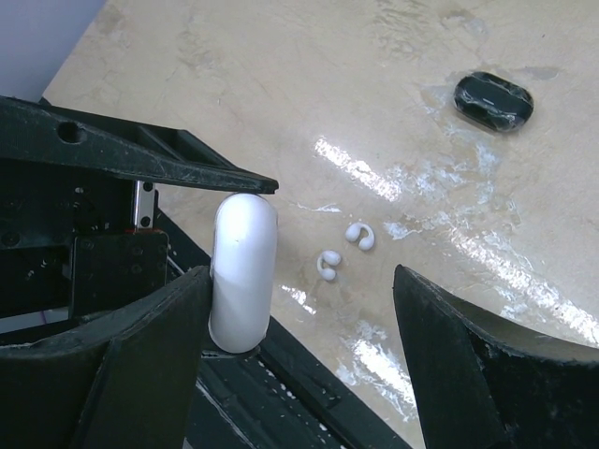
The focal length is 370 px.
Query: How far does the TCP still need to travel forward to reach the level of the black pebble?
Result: 203 mm
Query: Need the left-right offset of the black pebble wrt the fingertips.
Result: Right: 155 mm
